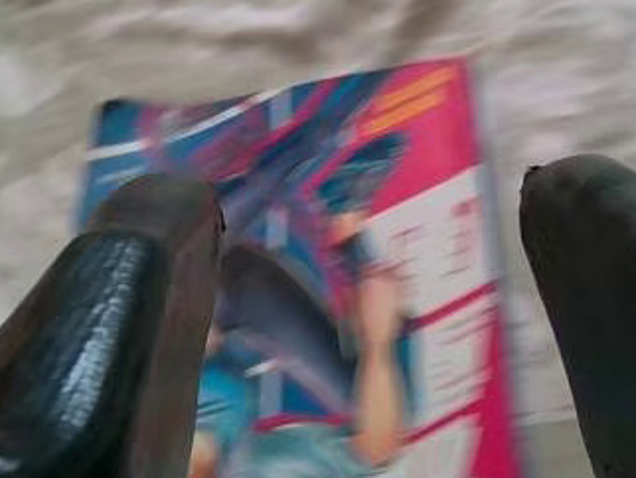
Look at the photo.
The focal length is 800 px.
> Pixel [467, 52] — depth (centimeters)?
29.4cm
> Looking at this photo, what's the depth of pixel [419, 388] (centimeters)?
22.2cm
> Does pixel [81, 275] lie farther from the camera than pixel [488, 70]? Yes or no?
no
